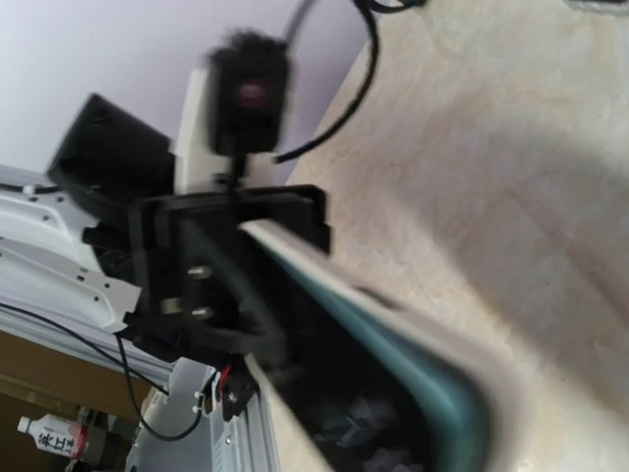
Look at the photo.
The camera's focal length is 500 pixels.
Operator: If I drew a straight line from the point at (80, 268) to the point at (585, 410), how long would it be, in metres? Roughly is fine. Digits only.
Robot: 0.47
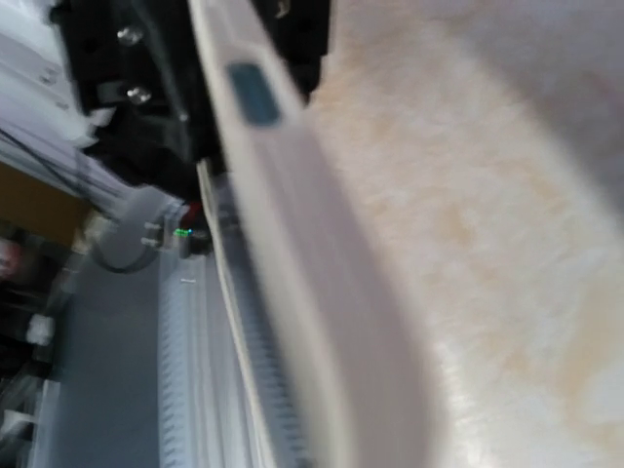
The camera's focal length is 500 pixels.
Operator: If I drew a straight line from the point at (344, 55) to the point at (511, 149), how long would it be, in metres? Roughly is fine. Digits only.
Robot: 0.24
